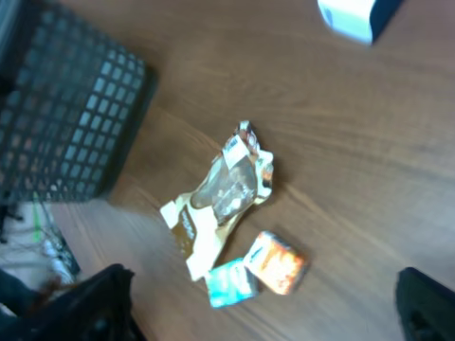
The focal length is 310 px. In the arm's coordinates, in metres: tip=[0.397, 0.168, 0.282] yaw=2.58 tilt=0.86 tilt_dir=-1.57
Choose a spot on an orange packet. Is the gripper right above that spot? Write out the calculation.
Orange packet: pixel (279, 260)
Spot straight below the gripper: (414, 262)
Offset right in the image ≈ -0.157 m
Offset up in the image ≈ 0.000 m
Image right, in the arm's axes = (cos(yaw), sin(yaw)) = (cos(2.58), sin(2.58)) = (-0.846, 0.533)
Image up, in the arm's axes = (-sin(yaw), cos(yaw)) = (-0.533, -0.846)
Move = offset right × image right + offset up × image up = -0.157 × (-0.846, 0.533) + 0.000 × (-0.533, -0.846) = (0.133, -0.084) m
New position = tip + move = (0.397, 0.168) + (0.133, -0.084) = (0.530, 0.084) m
Distance to move = √(0.133² + (-0.084)²) = 0.157 m
Lined up (within 0.02 m)? 0.157 ≥ 0.02, so no
